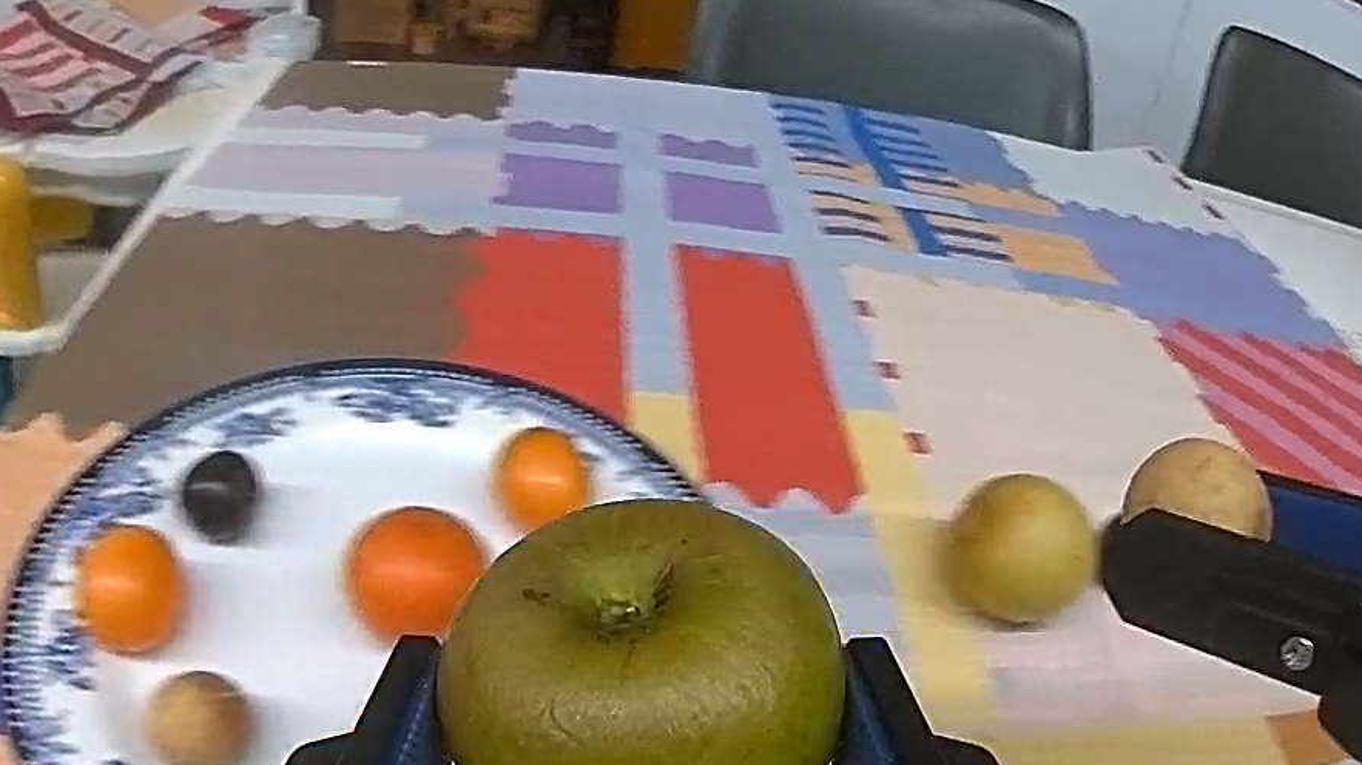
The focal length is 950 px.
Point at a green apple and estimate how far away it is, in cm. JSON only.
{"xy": [637, 680], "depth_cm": 9.5}
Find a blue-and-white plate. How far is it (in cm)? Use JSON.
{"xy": [363, 437], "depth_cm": 31.3}
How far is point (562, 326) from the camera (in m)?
0.395
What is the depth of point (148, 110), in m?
1.089
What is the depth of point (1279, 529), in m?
0.139
